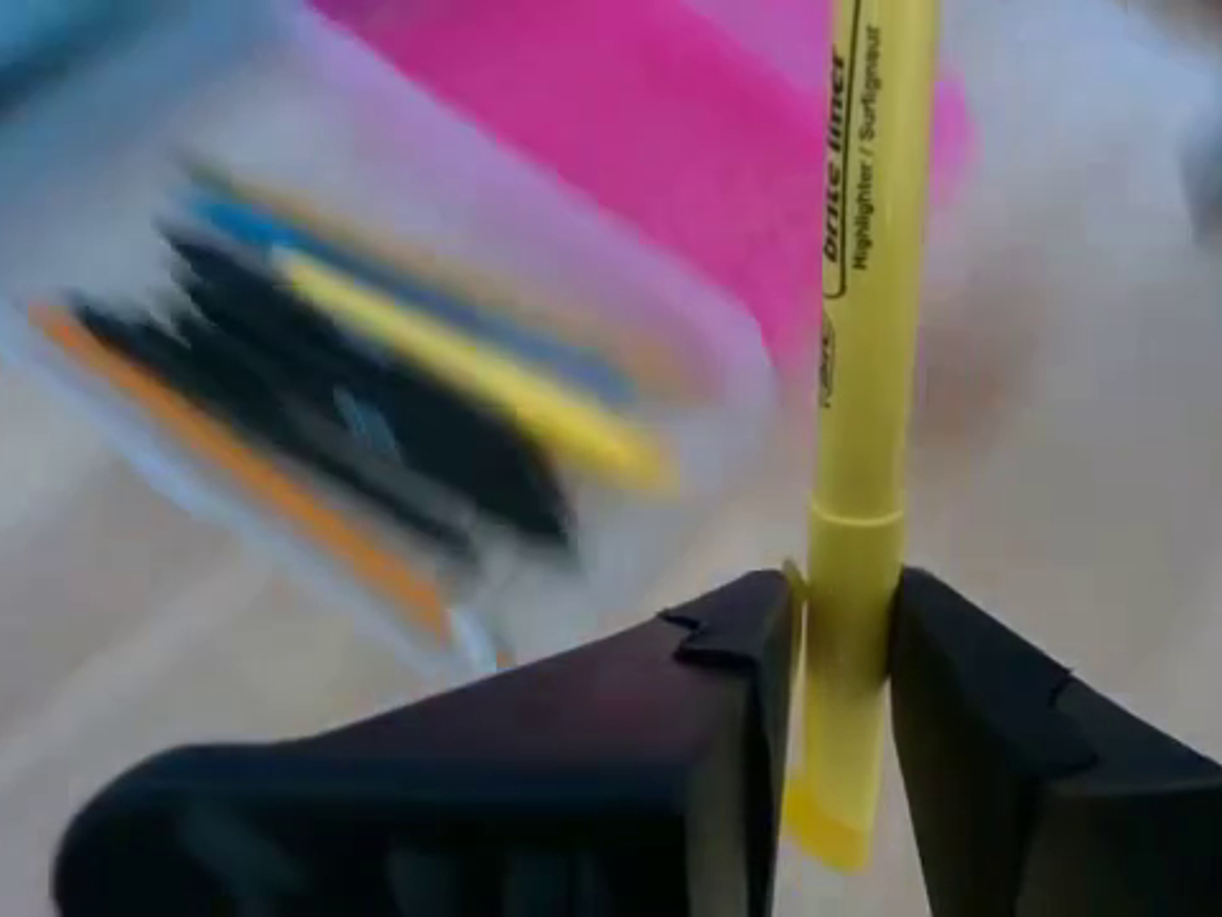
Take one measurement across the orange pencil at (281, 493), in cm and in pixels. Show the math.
Actual size ≈ 15.0 cm
Edges: (43, 309), (446, 620)
Apparent size = √((446 − 43)² + (620 − 309)²) = 509 px
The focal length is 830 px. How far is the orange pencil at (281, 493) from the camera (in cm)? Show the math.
Depth = focal length × actual size / apparent size = 830 × 15.0 / 509 = 24.5 cm
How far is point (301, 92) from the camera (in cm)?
27.8
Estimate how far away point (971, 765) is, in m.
0.067
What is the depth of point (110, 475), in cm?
23.2
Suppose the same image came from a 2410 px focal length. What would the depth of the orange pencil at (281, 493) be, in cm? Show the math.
Depth = focal length × actual size / apparent size = 2410 × 15.0 / 509 = 71.0 cm
